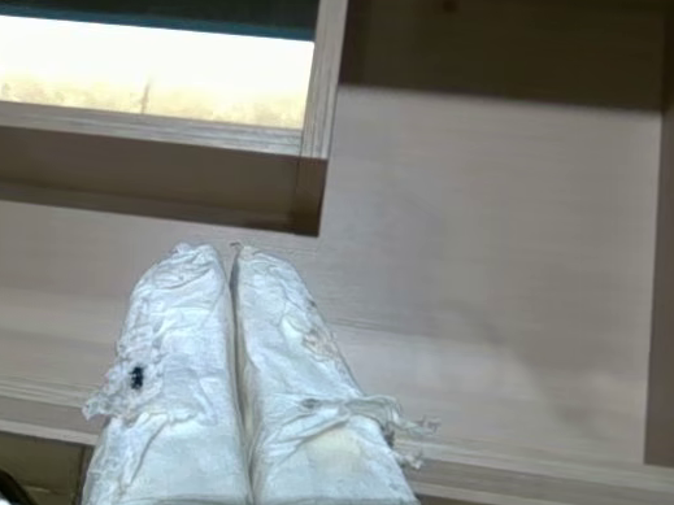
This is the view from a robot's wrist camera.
(1) need distance the spot at pixel (39, 17) to the spot at pixel (625, 442)
Answer in centimetres.
Solution: about 58.1 cm
(2) Tell me the distance from the viewpoint to the spot at pixel (568, 327). Answer in centimetres.
Solution: about 65.3 cm
(3) How far is the spot at pixel (668, 16) from me, looking through this camera? Answer in centimetres.
Solution: about 71.8 cm
(4) Could you estimate how far the spot at pixel (625, 442) is from the camera? Answer in centimetres.
Solution: about 63.5 cm
(5) So how far away from us is the spot at pixel (39, 17) in this picture? Answer in centimetres.
Solution: about 71.6 cm
